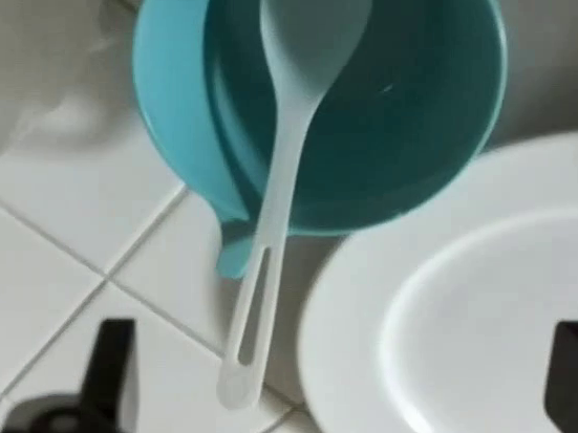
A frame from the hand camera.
Looking at this photo, what's the depth of the white spoon seen at 293,128, in inches?
Answer:
9.3
How far is the turquoise bowl seen at 173,70 from where the picture was taken, in inches?
Answer:
9.1
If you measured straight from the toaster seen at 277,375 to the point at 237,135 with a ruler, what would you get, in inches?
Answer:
Not visible.
Relative to the camera, is the point at 329,344 nearer than the point at 197,27? Answer yes or no.
Answer:
No.
